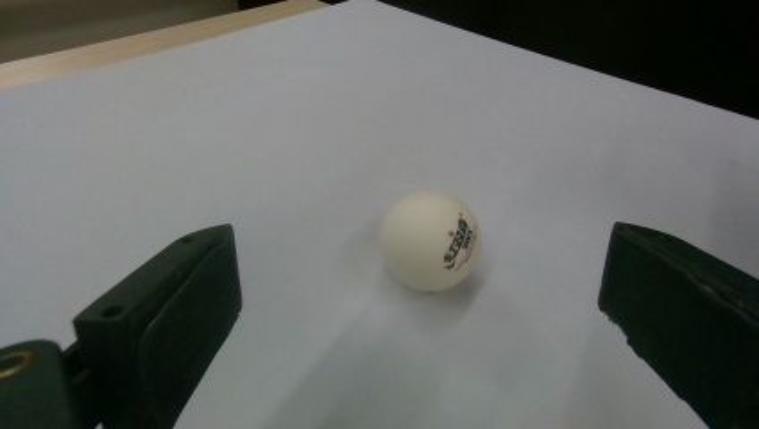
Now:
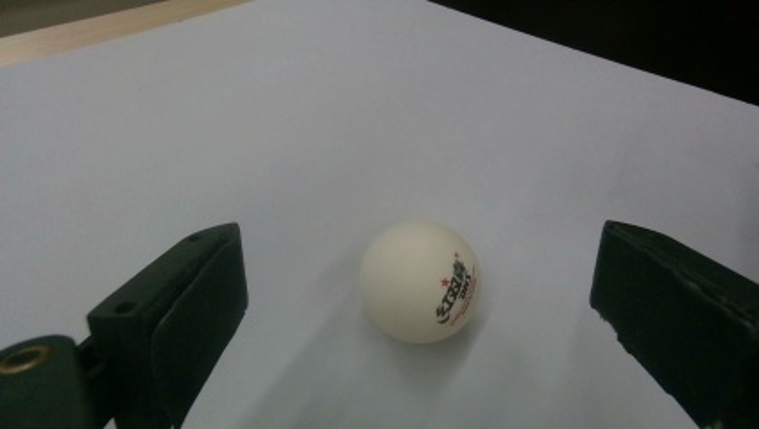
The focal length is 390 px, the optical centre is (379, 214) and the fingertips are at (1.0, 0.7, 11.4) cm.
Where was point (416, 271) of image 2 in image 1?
[426, 227]
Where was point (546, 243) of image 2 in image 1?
[542, 223]
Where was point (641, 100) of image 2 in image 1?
[630, 108]
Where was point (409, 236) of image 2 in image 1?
[420, 200]
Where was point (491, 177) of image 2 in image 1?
[492, 169]
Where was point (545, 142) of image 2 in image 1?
[540, 141]
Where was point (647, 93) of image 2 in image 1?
[635, 101]
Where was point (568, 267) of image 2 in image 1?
[562, 243]
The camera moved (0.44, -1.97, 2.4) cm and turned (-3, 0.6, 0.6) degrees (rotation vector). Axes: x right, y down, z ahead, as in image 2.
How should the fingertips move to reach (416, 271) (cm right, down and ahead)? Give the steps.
Same point in image 1: (426, 227)
Lens distortion: small
Corrected for the turn = (426, 227) rotated by (3, -0.6, -0.6) degrees = (422, 206)
Disparity in y = 206 − 271 = -65 px
Pixels from centre = 206 − 214 = -8 px
Depth = (focal length × move down − pixels from centre × move ahead) / disparity = (390 × (-1.97) − (-8) × 2.4) / (-65) = (-768.3 − (-19.2)) / (-65) = -749.1 / (-65) = 11.5 cm
Right of the camera = (x − centre x) × depth / focal length = (416 − 379) × 11.5 / 390 = 1.1 cm
Down from the camera = (y − centre y) × depth / focal length = (271 − 214) × 11.5 / 390 = 1.7 cm
From the fingertips = (right, down, depth) − fingertips = (1.1, 1.7, 11.5) − (1.0, 0.7, 11.4) = (0.1, 1.0, 0.1) cm
Between the fingers? yes
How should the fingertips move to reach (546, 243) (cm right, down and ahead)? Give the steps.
Same point in image 1: (542, 223)
Lens distortion: small
Corrected for the turn = (542, 223) rotated by (3, -0.6, -0.6) degrees = (537, 201)
Disparity in y = 201 − 243 = -42 px
Pixels from centre = 201 − 214 = -13 px
Depth = (focal length × move down − pixels from centre × move ahead) / disparity = (390 × (-1.97) − (-13) × 2.4) / (-42) = (-768.3 − (-31.2)) / (-42) = -737.1 / (-42) = 17.6 cm
Right of the camera = (x − centre x) × depth / focal length = (546 − 379) × 17.6 / 390 = 7.5 cm
Down from the camera = (y − centre y) × depth / focal length = (243 − 214) × 17.6 / 390 = 1.3 cm
From the fingertips = (right, down, depth) − fingertips = (7.5, 1.3, 17.6) − (1.0, 0.7, 11.4) = (6.5, 0.6, 6.2) cm
Between the fingers? no
